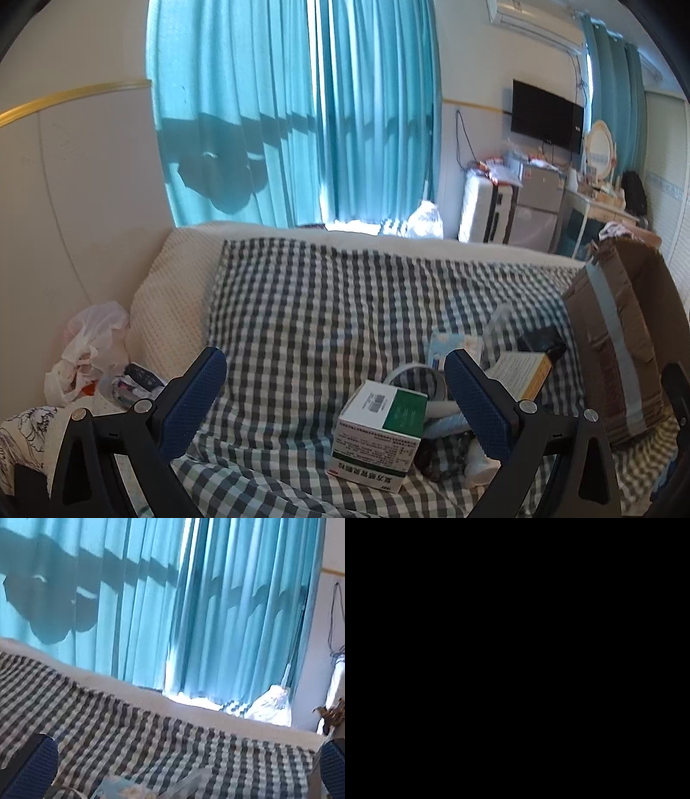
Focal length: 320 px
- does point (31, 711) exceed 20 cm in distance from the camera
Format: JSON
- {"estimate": true}
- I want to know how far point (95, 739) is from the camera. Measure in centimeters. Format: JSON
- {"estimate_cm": 47.8}
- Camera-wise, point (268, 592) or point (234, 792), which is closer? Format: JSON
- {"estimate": "point (234, 792)"}
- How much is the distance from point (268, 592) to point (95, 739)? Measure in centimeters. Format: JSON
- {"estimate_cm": 185.1}
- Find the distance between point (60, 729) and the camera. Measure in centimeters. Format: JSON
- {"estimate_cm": 46.9}
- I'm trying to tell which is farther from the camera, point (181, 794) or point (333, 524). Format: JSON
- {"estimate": "point (333, 524)"}
